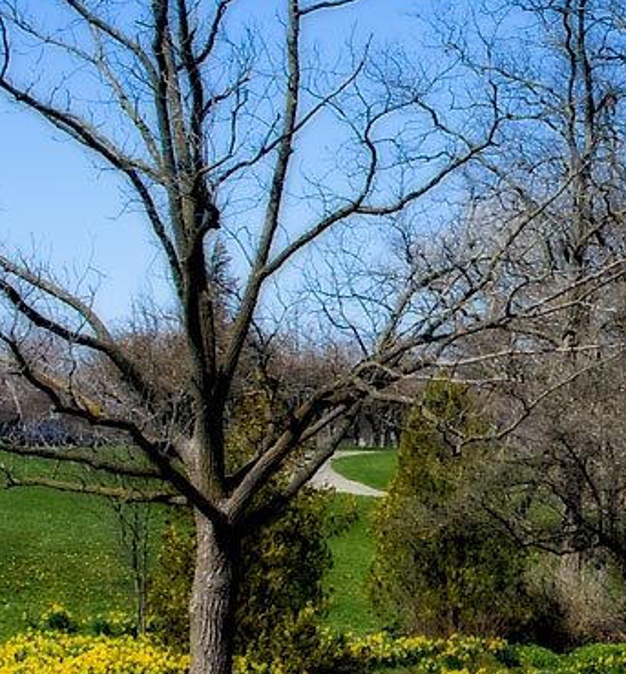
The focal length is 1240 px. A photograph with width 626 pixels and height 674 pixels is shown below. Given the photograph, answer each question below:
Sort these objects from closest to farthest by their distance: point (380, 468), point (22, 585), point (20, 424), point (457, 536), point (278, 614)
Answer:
point (20, 424) < point (278, 614) < point (457, 536) < point (22, 585) < point (380, 468)

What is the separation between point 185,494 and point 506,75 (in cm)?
1663

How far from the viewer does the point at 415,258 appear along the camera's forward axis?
11.4 m

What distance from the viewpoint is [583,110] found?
2811cm

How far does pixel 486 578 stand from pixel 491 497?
1.69 metres

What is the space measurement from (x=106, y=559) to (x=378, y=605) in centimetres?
896

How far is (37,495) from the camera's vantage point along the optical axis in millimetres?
37622

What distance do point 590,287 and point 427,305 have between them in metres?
1.46

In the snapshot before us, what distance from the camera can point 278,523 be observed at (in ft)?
51.1

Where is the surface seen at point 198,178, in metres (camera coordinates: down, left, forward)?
(-1.33, 0.96, 10.56)

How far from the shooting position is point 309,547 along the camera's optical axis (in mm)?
16010

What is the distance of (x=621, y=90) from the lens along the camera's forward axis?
27.0 metres

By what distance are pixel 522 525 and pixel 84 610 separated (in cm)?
832

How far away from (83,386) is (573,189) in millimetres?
12962

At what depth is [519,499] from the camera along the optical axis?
20.7m

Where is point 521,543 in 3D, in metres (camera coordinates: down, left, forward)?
(2.95, -2.97, 17.46)

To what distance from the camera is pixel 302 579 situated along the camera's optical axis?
15864 millimetres

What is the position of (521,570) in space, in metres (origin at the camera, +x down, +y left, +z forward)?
(3.86, -3.43, 20.15)

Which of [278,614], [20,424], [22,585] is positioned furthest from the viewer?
[22,585]

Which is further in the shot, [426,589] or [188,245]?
[426,589]

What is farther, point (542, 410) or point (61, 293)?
point (542, 410)

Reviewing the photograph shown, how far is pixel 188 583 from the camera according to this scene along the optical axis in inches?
600

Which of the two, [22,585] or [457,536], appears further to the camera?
[22,585]
